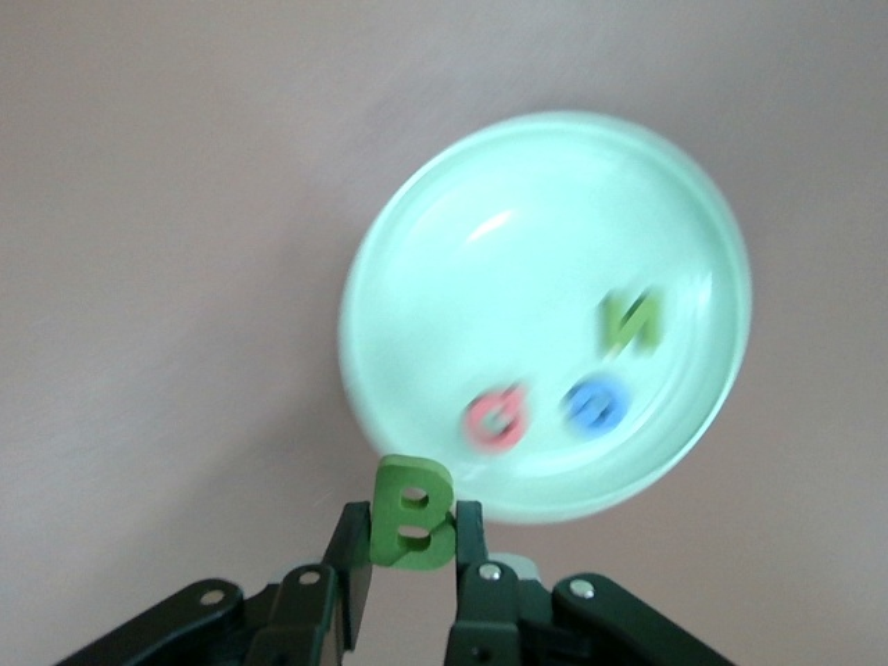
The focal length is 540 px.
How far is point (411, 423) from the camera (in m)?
0.279
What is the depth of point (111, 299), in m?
0.269
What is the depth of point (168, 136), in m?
0.254
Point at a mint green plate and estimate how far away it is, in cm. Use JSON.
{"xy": [501, 360], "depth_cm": 28.4}
